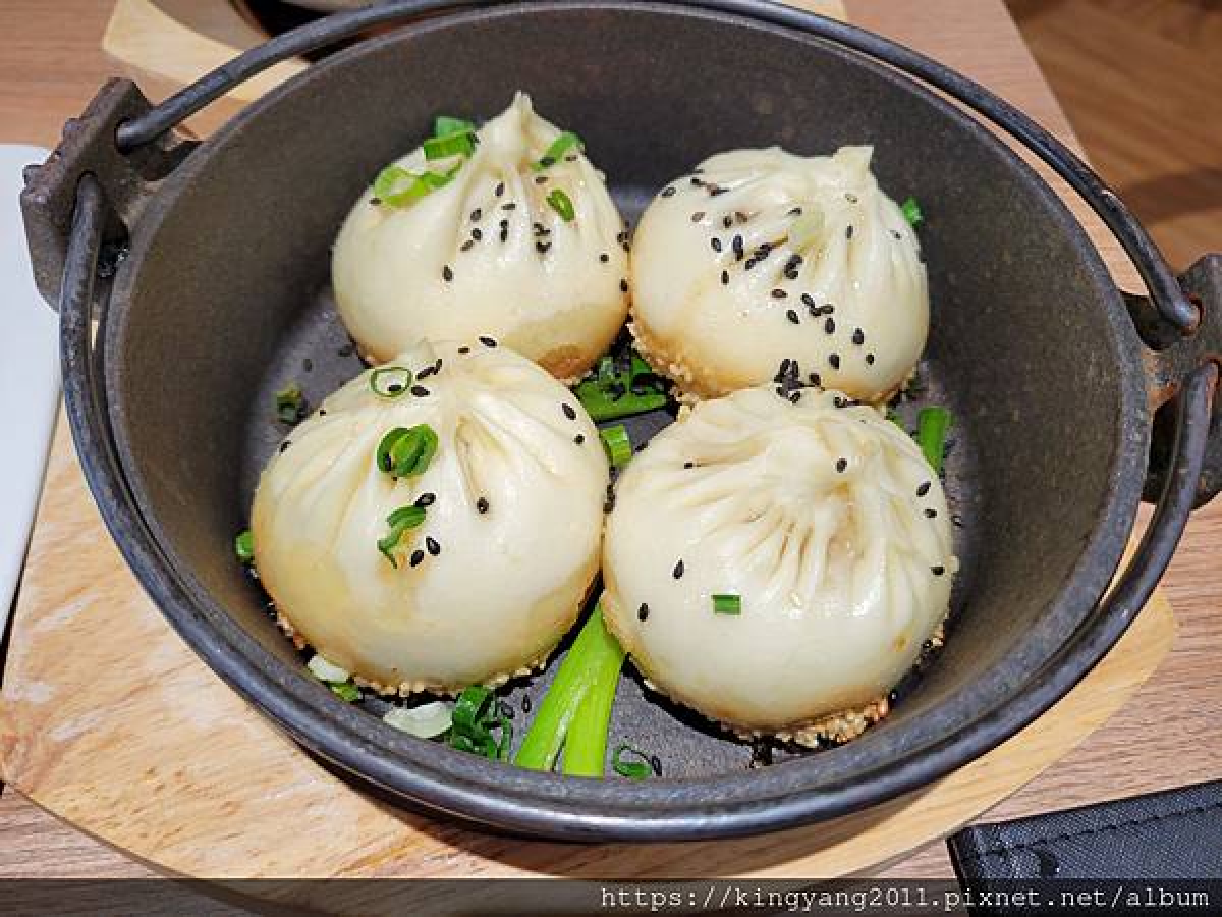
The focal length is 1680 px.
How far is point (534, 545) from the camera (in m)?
0.29
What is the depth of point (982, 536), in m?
0.33
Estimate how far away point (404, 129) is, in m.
0.35
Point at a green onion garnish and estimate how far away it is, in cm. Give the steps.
Position in the image: (573, 706)
Endpoints: (550, 769), (601, 612)
Size in pixels = √((601 - 550)² + (769 - 612)²) = 165 px
Physical size ≈ 2.9 cm
Distance from the camera = focal length · physical size / size in pixels = 1680 · 2.9 / 165 = 29.5 cm
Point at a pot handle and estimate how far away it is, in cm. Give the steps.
Position in the image: (106, 176)
Endpoints: (35, 282), (147, 100)
Size in pixels = √((147 - 35)² + (282 - 100)²) = 214 px
Physical size ≈ 3.7 cm
Distance from the camera = focal length · physical size / size in pixels = 1680 · 3.7 / 214 = 29.0 cm
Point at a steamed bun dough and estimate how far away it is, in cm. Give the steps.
Position in the image: (463, 541)
Endpoints: (288, 626), (589, 422)
Size in pixels = √((589 - 288)² + (626 - 422)²) = 364 px
Physical size ≈ 6.2 cm
Distance from the camera = focal length · physical size / size in pixels = 1680 · 6.2 / 364 = 28.6 cm
